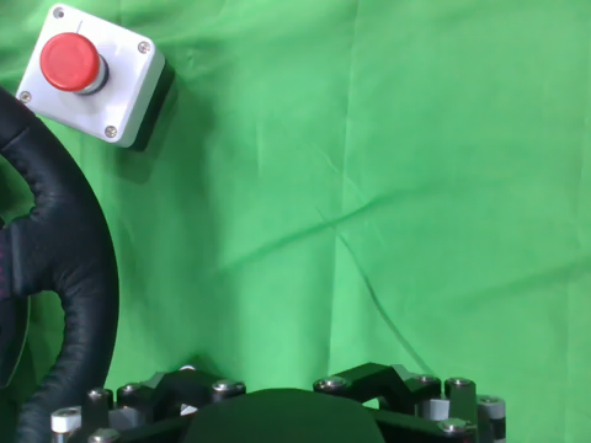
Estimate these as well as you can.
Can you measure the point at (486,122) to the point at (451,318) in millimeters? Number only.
150
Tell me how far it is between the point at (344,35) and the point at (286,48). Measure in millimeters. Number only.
45
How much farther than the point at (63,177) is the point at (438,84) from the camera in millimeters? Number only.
95
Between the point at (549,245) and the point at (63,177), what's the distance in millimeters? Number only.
345
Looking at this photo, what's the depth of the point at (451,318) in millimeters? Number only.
423
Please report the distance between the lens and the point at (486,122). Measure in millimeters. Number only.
421
